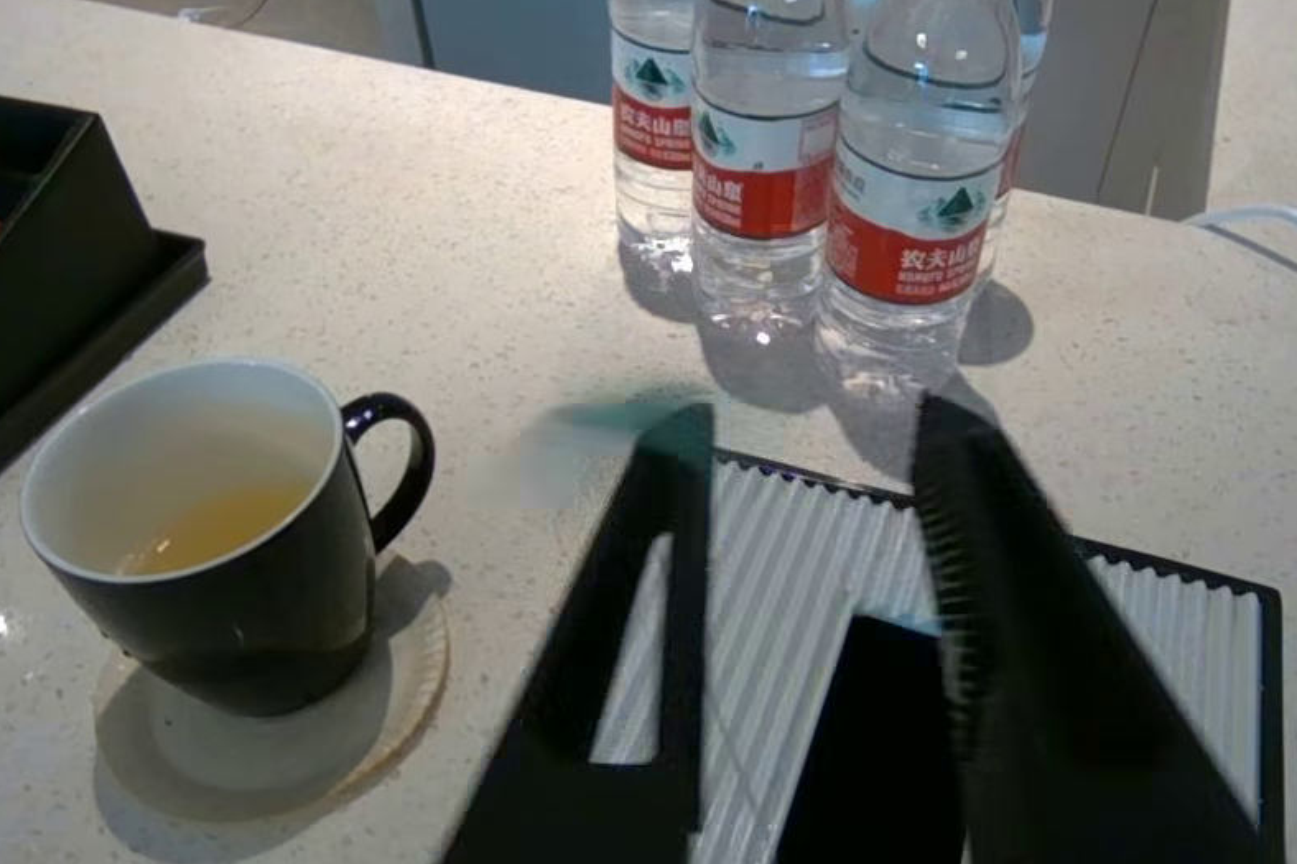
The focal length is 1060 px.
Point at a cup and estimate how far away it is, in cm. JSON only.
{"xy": [178, 515], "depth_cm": 34.9}
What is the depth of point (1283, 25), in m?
0.706
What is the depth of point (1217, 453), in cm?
43.8
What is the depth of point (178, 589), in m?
0.286
